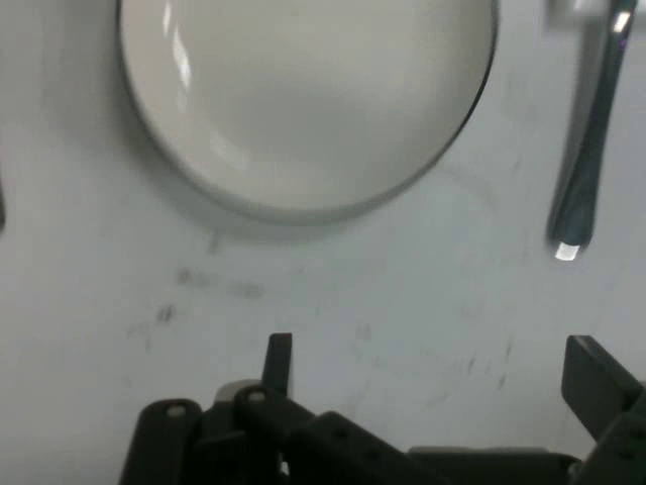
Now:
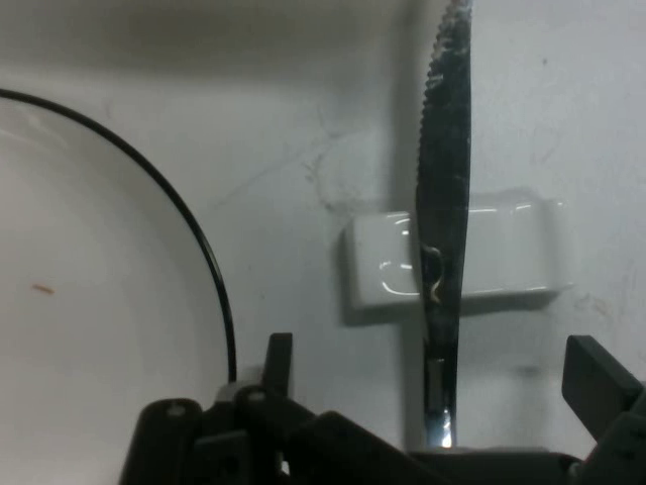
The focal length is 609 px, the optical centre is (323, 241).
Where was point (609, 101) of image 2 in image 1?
out of view
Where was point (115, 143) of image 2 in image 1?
out of view
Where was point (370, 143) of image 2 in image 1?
out of view
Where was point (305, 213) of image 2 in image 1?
out of view
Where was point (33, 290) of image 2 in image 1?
out of view
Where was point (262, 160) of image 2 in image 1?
out of view
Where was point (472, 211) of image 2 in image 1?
out of view
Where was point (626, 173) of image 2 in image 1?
out of view
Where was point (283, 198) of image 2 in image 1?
out of view
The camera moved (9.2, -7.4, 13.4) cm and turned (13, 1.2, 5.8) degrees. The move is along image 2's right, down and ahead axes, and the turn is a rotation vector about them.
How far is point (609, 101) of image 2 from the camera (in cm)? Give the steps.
Match in image 1: out of view, so can't triangulate
Depth ≈ 22.5 cm
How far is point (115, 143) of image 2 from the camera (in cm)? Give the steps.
Match in image 1: out of view, so can't triangulate
Depth ≈ 19.7 cm
